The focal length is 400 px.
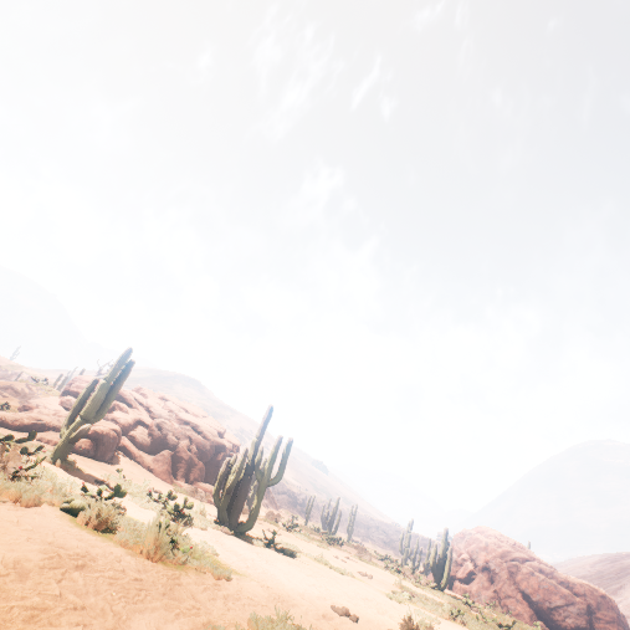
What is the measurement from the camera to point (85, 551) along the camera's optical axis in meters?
4.76

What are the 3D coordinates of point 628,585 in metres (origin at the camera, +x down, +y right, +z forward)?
(30.05, 34.74, 48.59)

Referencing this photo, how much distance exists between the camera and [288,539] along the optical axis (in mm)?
17087

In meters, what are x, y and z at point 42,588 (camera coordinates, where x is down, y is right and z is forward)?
(2.19, -2.20, 3.31)

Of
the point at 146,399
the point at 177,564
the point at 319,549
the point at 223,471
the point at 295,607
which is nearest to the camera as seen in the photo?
the point at 177,564

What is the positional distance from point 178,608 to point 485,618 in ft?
54.6

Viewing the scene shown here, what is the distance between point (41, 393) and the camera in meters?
23.7

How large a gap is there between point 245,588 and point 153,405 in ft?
70.4

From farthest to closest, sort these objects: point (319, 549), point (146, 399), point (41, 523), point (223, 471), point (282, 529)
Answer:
point (146, 399) → point (282, 529) → point (319, 549) → point (223, 471) → point (41, 523)

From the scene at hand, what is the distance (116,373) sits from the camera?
1175 centimetres

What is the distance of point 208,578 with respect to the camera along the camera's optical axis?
5.83 m

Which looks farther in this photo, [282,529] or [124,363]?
[282,529]

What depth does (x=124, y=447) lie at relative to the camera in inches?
827

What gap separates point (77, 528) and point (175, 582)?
5.45 feet

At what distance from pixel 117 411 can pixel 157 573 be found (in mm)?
20220

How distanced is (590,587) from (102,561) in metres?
32.6

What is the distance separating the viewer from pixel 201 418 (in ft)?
93.8

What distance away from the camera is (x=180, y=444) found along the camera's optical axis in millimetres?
23026

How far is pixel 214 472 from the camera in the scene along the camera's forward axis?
23835 millimetres

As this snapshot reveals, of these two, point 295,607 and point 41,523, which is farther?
point 295,607

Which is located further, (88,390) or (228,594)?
(88,390)

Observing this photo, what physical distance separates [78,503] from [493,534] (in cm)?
3334

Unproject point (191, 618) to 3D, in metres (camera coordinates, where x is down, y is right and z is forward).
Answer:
(2.90, -1.20, 4.03)
